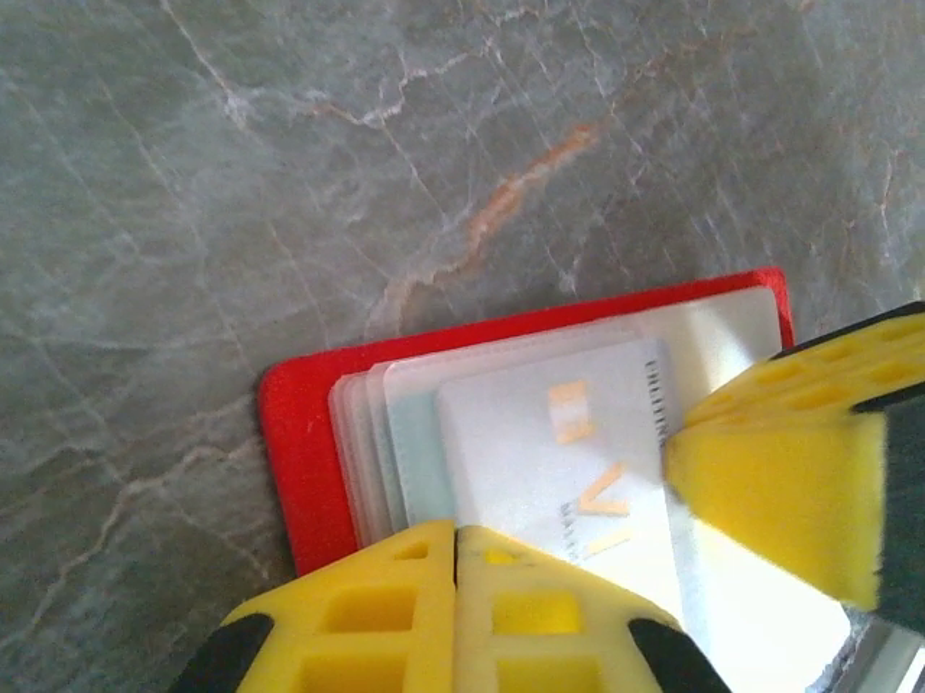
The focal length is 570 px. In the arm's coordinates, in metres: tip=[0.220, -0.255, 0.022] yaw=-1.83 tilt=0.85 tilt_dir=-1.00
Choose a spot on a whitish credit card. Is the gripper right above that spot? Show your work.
Whitish credit card: pixel (564, 462)
Spot straight below the gripper: (418, 544)
Error right in the image ≈ 0.023 m
Error up in the image ≈ 0.014 m
Image right, in the arm's axes = (cos(yaw), sin(yaw)) = (cos(-1.83), sin(-1.83)) = (-0.256, -0.967)
Image up, in the arm's axes = (-sin(yaw), cos(yaw)) = (0.967, -0.256)
Move = error right * image right + error up * image up = 0.023 * (-0.256, -0.967) + 0.014 * (0.967, -0.256) = (0.008, -0.026) m
New position = tip + move = (0.220, -0.255) + (0.008, -0.026) = (0.228, -0.281) m
Distance to move = sqrt(0.008^2 + (-0.026)^2) = 0.027 m
Lined up (within 0.02 m)? 0.027 >= 0.02, so no
